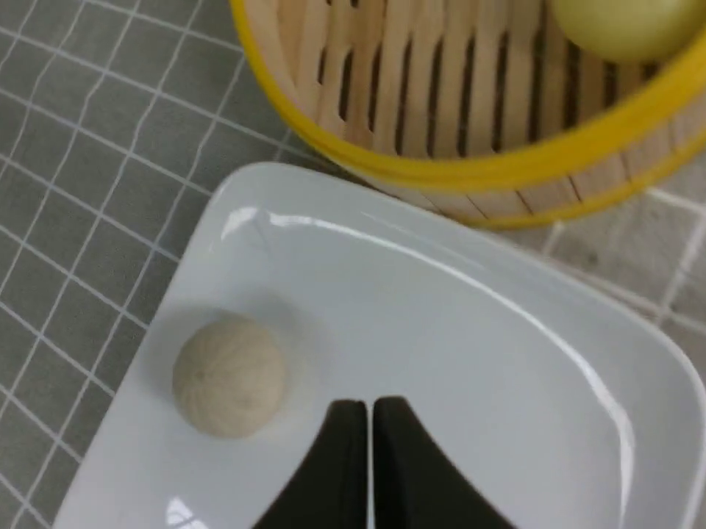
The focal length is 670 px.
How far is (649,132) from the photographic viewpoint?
0.21 metres

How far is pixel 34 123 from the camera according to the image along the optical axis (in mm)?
416

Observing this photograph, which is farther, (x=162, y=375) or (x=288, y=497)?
(x=162, y=375)

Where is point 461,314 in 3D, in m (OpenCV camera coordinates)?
(0.045, 0.021, 0.279)

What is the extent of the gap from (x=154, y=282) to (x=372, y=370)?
13.4 centimetres

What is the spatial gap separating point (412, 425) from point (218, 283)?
0.24 m

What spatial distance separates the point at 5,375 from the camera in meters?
0.39

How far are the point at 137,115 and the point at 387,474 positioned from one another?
1.123 ft

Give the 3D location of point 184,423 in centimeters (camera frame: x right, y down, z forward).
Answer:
(-8.5, 8.1, 33.5)

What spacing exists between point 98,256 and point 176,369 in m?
0.10

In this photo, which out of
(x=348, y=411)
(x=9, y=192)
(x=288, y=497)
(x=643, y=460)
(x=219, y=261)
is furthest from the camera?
(x=9, y=192)

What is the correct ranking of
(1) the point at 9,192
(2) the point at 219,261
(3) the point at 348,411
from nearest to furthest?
(3) the point at 348,411 → (2) the point at 219,261 → (1) the point at 9,192

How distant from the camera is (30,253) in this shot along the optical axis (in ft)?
1.30

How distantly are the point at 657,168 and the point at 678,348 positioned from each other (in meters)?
0.07

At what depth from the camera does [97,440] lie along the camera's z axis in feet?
1.11

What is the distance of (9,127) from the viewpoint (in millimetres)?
426

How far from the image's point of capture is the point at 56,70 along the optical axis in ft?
1.36

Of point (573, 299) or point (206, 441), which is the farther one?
point (206, 441)

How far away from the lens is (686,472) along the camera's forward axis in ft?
0.80

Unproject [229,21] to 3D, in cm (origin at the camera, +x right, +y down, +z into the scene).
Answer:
(-6.8, -13.3, 36.5)

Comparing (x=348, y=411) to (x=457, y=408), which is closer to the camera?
(x=348, y=411)

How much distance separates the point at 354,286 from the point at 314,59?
0.11 m

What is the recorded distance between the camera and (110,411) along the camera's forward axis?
342 millimetres
